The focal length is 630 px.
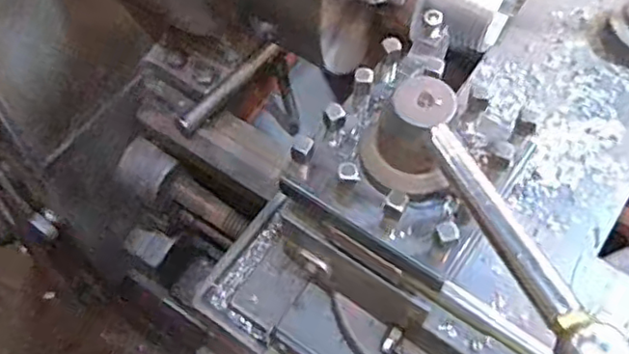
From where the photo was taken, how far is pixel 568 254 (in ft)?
1.64

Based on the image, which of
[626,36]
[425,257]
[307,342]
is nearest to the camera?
[425,257]

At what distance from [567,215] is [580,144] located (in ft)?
0.27

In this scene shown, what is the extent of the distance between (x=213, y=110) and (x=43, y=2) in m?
0.22

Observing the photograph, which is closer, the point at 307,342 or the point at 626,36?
the point at 307,342

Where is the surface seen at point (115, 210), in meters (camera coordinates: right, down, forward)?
(-0.286, 0.049, 0.877)

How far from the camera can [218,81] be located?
0.75 m

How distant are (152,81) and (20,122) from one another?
181 millimetres

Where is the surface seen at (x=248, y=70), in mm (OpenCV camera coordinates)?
(-84, -130, 771)

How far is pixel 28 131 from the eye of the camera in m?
0.68

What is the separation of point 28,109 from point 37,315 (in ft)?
3.38

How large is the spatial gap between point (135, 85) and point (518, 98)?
1.484 ft

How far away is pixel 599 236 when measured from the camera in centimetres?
58.2

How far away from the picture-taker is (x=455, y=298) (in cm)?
41.4

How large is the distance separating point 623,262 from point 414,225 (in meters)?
0.45

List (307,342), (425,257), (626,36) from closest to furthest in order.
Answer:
(425,257), (307,342), (626,36)

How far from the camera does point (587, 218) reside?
1.926 feet

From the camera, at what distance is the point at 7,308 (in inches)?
59.63

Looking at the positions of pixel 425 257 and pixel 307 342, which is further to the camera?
pixel 307 342

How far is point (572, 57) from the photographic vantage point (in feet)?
2.26

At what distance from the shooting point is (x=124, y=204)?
86.6 centimetres

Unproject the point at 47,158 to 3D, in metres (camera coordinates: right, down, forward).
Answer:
(-0.314, -0.021, 0.716)
